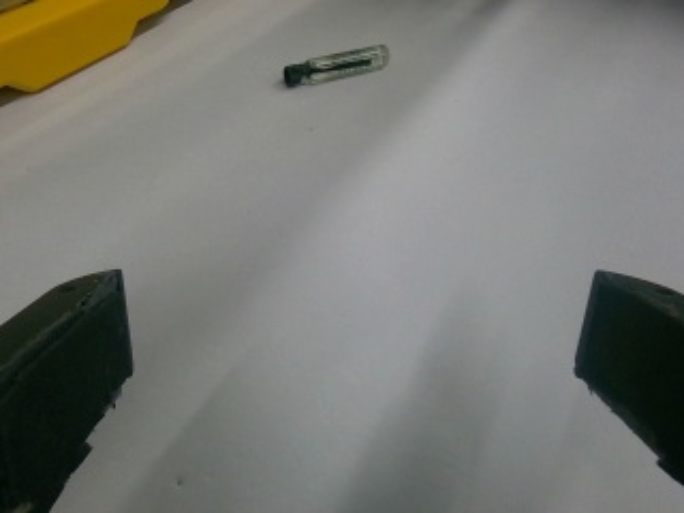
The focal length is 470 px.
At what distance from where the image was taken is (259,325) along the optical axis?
0.136m

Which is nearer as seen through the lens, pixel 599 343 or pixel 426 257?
pixel 599 343

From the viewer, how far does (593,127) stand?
0.722 ft

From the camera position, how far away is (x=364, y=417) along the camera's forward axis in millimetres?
126

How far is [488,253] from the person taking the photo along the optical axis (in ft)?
0.546

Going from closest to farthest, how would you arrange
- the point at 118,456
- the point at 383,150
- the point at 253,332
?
the point at 118,456 → the point at 253,332 → the point at 383,150

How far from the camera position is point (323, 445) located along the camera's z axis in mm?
120

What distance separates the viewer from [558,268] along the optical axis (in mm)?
168

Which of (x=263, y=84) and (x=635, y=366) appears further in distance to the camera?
(x=263, y=84)

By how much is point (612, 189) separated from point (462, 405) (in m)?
0.122

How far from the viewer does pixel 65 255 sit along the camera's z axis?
13.9cm

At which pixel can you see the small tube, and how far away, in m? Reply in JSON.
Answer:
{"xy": [336, 65], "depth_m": 0.205}

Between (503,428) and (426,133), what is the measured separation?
12.1 centimetres

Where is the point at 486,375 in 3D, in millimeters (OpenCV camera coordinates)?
(42, 35, 139)

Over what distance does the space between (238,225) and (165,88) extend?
80mm

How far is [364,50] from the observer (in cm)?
21.3

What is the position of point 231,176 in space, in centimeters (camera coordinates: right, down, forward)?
(-4.1, -2.9, 16.8)

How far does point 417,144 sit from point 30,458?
0.170 m
